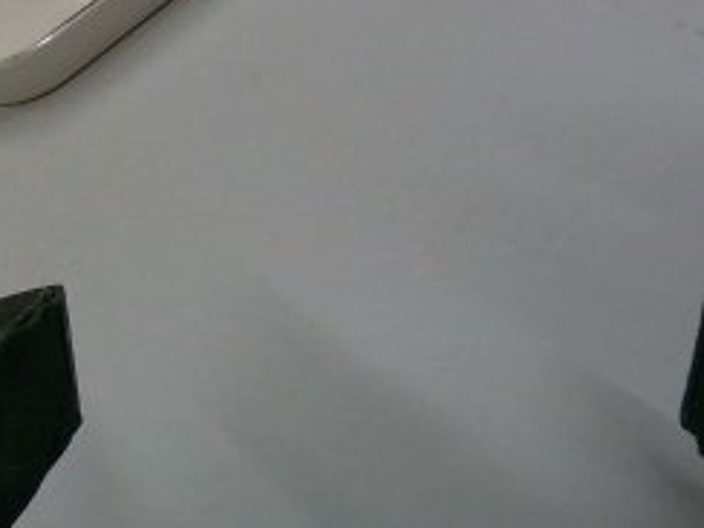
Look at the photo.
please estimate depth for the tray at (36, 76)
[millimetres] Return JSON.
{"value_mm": 180}
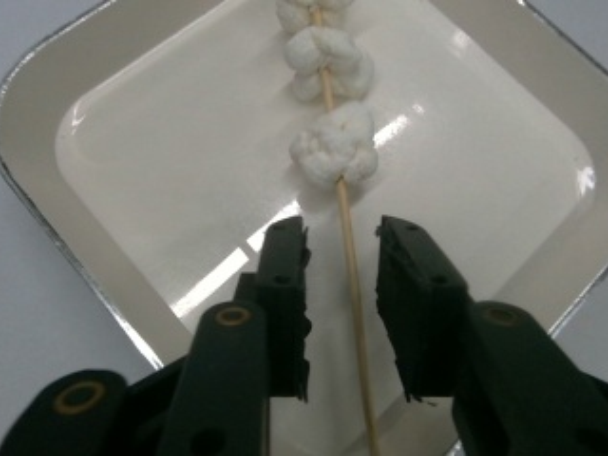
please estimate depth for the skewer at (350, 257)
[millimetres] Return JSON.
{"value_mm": 115}
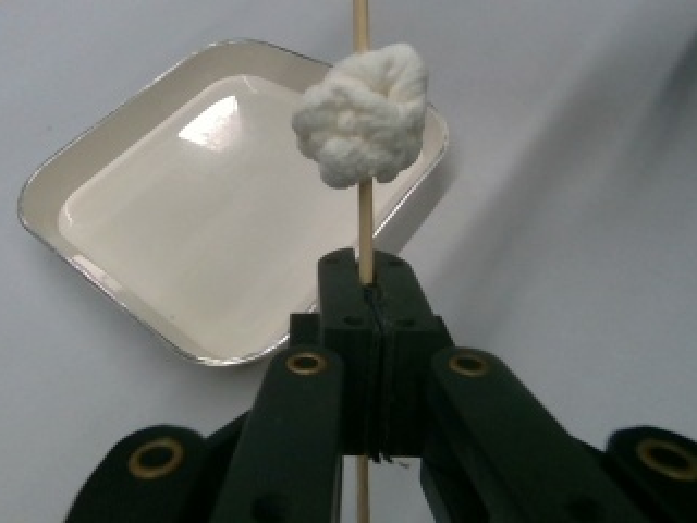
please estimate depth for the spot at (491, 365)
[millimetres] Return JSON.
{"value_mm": 73}
